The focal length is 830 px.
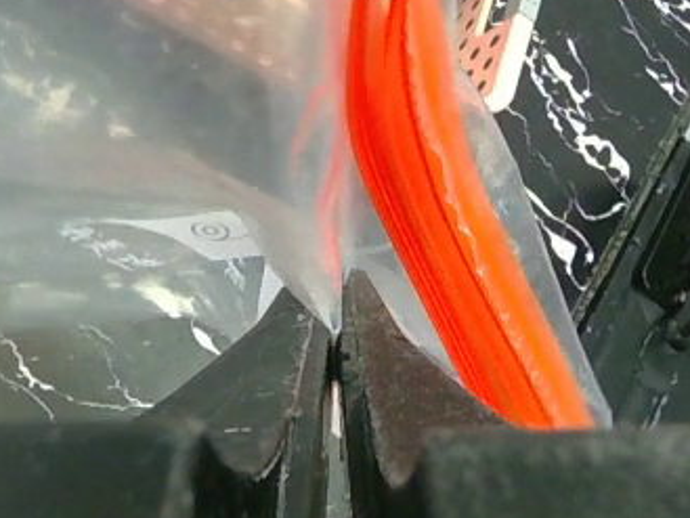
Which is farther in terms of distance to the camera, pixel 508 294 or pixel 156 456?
pixel 508 294

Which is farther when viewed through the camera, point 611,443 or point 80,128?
point 80,128

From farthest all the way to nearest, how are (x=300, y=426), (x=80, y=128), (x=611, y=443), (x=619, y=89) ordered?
(x=619, y=89) → (x=80, y=128) → (x=300, y=426) → (x=611, y=443)

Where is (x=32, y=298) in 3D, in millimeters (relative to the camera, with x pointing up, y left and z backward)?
(-16, 130, -344)

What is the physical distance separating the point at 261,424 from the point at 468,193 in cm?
6.7

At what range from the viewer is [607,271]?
0.491m

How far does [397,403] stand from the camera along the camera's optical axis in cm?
8.5

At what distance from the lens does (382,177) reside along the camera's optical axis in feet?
0.415

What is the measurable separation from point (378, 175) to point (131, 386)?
0.256 meters

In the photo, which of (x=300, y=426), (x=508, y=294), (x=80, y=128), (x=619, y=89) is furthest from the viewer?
(x=619, y=89)

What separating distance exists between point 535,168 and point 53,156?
27.5 centimetres

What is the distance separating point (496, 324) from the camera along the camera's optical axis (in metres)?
0.145

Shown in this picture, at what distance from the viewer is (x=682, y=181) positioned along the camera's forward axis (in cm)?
53.1

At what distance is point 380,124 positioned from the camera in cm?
12.0

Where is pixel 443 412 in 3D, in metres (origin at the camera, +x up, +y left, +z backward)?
(-0.015, -0.010, -0.083)

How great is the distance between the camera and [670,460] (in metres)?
0.034

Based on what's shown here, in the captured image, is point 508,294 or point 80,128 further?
point 80,128

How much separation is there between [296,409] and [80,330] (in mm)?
285

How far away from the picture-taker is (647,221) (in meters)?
0.513

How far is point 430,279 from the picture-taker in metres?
0.141

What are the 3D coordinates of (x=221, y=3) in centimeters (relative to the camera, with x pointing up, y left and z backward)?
(11.6, 5.6, -36.2)

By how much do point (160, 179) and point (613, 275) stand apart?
278 millimetres

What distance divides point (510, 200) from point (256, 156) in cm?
16.4
